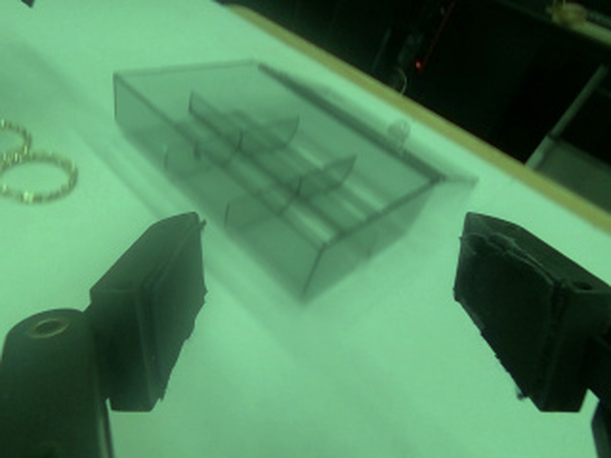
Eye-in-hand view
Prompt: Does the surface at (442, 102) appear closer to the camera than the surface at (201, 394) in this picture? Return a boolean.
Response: false

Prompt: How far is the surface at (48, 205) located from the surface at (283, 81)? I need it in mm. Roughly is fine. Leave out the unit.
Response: 190

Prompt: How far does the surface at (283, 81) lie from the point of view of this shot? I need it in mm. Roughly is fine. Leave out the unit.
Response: 325

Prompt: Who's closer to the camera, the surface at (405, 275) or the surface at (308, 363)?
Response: surface at (308, 363)

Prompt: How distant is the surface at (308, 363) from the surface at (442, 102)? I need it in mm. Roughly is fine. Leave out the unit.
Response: 1869

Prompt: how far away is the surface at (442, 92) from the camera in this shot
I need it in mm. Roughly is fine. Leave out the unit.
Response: 1838

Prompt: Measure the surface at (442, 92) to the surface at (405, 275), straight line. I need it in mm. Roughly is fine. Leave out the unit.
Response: 1785

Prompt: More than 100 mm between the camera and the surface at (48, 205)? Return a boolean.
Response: true

